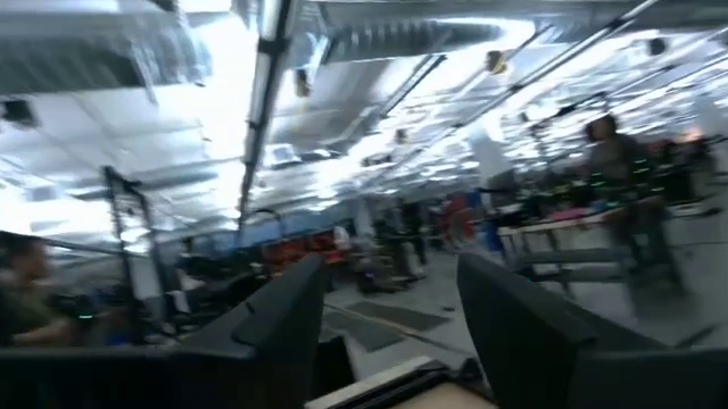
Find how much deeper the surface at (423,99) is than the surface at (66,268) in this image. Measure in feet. by 3.9 ft
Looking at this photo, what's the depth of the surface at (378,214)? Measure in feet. Approximately 18.3 ft.
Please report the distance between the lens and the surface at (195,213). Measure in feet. 16.7 ft.
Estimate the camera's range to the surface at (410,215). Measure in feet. It's 18.3 ft away.
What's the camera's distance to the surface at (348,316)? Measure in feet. 14.9 ft or so.
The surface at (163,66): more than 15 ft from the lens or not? no
